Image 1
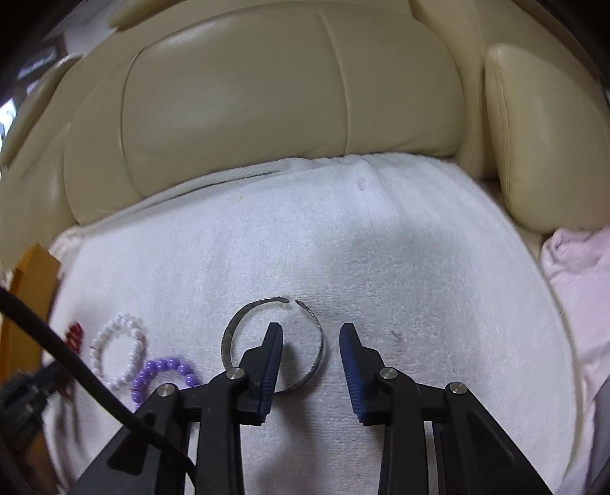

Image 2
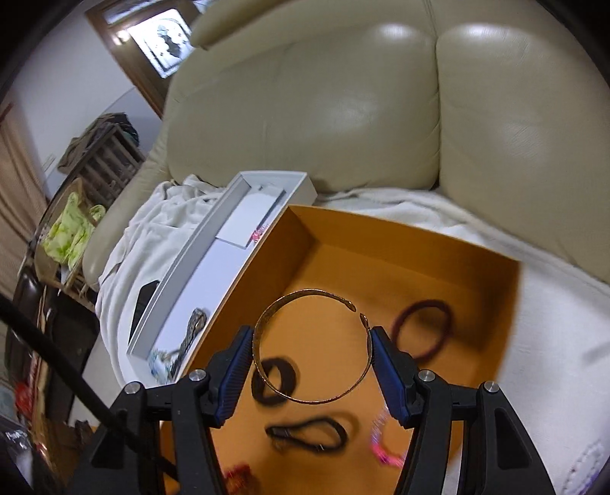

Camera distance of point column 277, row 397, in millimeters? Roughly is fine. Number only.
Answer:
180
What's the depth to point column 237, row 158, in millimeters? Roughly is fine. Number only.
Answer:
361
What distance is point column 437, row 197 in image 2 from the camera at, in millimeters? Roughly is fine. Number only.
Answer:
232
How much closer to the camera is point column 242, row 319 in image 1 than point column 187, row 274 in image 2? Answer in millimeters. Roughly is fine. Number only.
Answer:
165
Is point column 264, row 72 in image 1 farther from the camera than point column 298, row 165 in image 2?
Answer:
No.
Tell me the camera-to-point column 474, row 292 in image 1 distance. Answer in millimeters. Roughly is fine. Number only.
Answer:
132
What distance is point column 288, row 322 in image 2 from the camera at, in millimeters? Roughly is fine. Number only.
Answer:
219
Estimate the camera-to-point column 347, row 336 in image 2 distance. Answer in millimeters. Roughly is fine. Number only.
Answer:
188
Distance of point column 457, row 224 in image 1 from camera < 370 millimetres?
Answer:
Yes.
